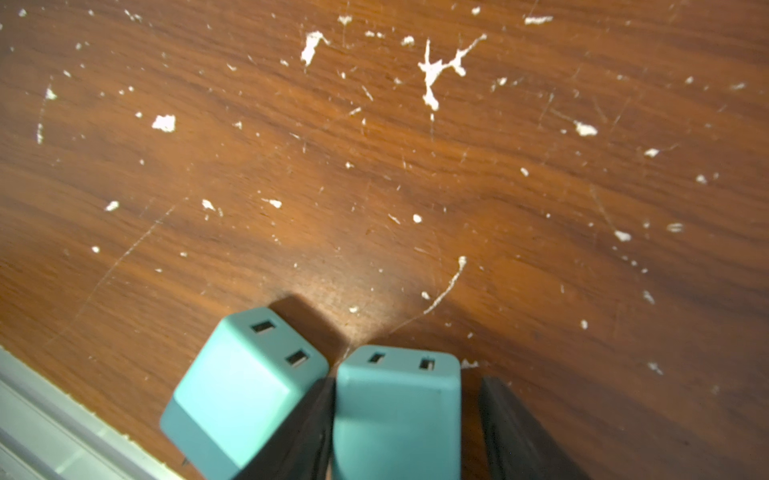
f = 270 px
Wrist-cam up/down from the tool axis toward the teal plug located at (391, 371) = up
